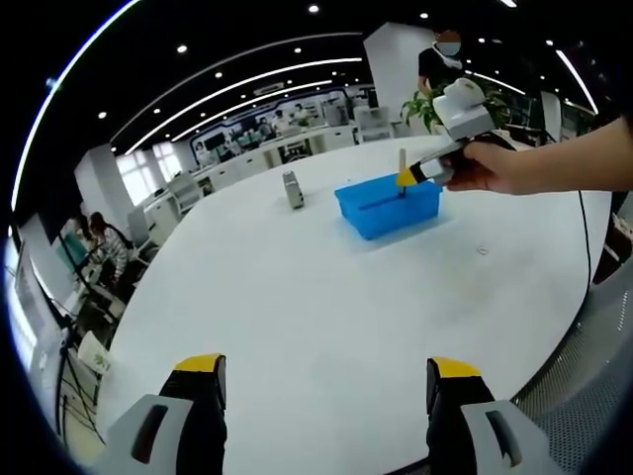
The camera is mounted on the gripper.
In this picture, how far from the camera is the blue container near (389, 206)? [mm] Roughly 301 mm.
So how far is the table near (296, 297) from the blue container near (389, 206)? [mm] The distance is about 189 mm.
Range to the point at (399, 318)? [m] 0.209 m, roughly.
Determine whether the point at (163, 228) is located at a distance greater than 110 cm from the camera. Yes
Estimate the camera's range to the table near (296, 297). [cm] 26.7 cm from the camera.
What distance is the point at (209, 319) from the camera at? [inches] It's 10.5 in away.
